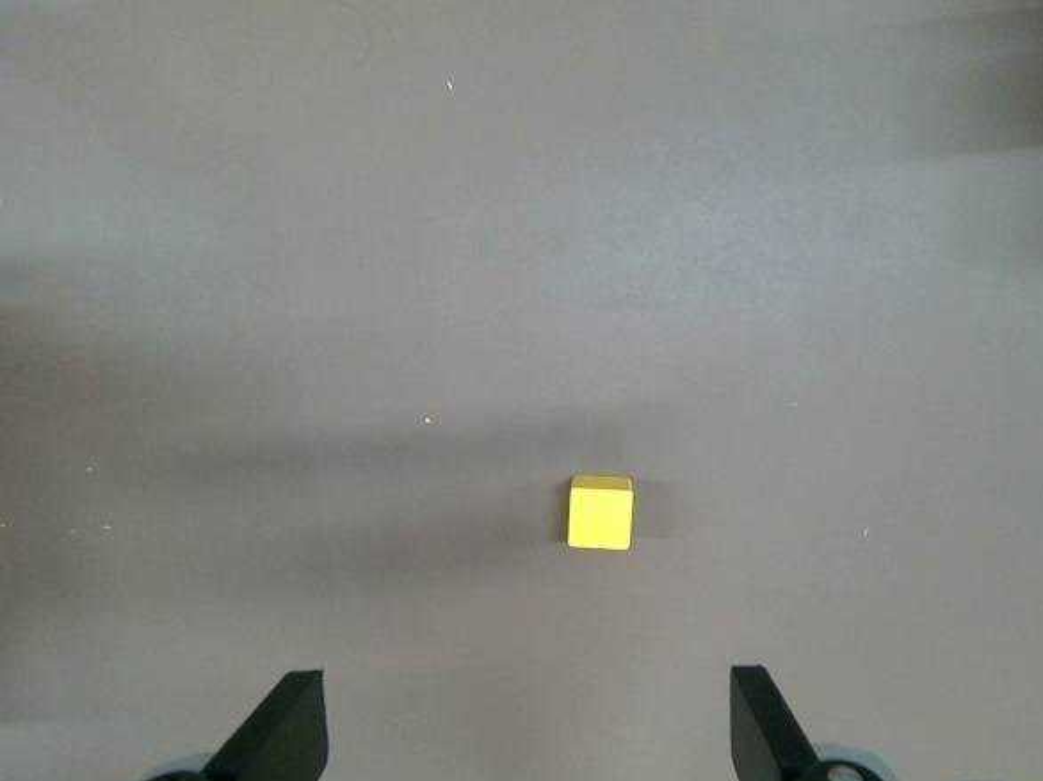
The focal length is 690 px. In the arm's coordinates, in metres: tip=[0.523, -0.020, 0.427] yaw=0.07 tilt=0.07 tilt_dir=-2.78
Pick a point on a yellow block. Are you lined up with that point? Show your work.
Yellow block: at (598, 499)
Going straight down, the gripper lands at: (589, 431)
Gap right in the picture: about 0.009 m
Gap up in the picture: about -0.048 m
Picture right, in the arm's axes = (cos(yaw), sin(yaw)) = (cos(0.07), sin(0.07)) = (0.998, 0.070)
Picture up, in the arm's axes = (-sin(yaw), cos(yaw)) = (-0.070, 0.998)
Move = gap right * picture right + gap up * picture up = 0.009 * (0.998, 0.070) + (-0.048) * (-0.070, 0.998) = (0.012, -0.047) m
New position = tip + move = (0.523, -0.020) + (0.012, -0.047) = (0.535, -0.067) m
Length of the move = sqrt(0.012^2 + (-0.047)^2) = 0.049 m
Lined up (within 0.02 m)? 0.049 >= 0.02, so no
